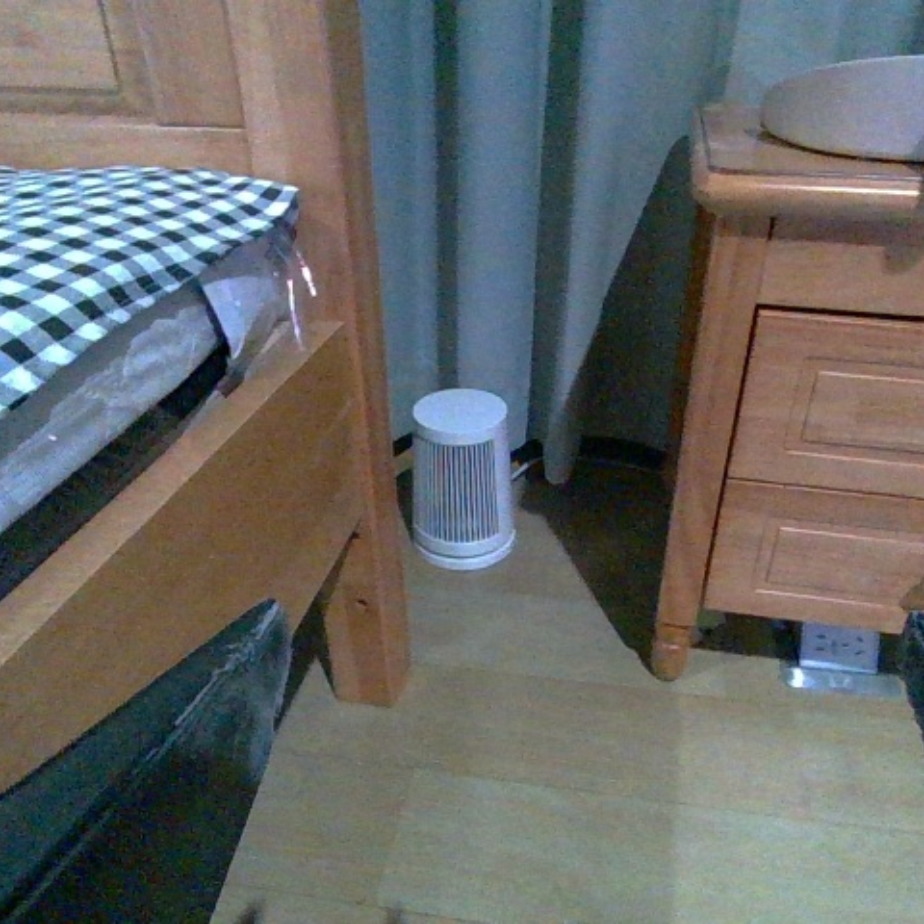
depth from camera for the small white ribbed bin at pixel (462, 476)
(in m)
0.873
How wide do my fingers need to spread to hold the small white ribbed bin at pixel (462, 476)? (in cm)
11.3
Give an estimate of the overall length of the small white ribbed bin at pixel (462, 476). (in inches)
8.5
